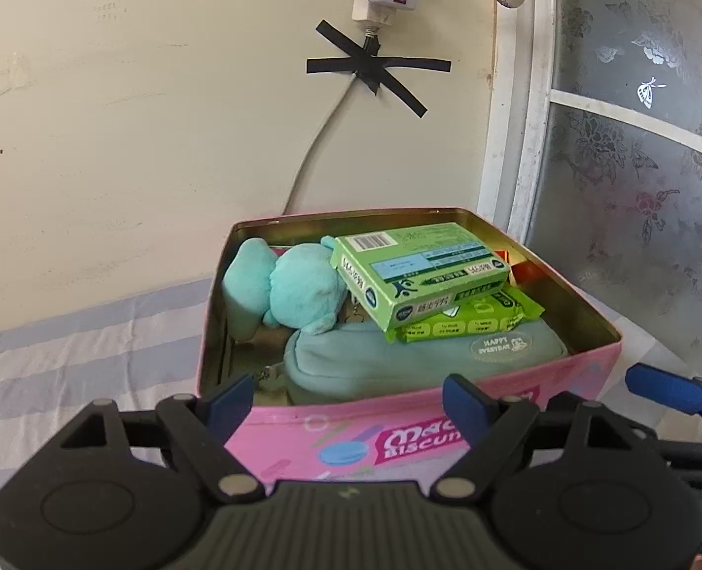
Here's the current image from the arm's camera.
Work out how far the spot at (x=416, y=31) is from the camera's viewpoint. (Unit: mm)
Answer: 419
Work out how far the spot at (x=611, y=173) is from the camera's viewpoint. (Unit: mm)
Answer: 430
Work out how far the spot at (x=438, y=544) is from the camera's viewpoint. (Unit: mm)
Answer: 46
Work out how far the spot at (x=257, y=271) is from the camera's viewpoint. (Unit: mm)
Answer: 287
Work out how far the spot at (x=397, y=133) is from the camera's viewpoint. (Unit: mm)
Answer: 487
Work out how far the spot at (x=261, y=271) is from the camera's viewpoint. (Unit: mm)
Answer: 287
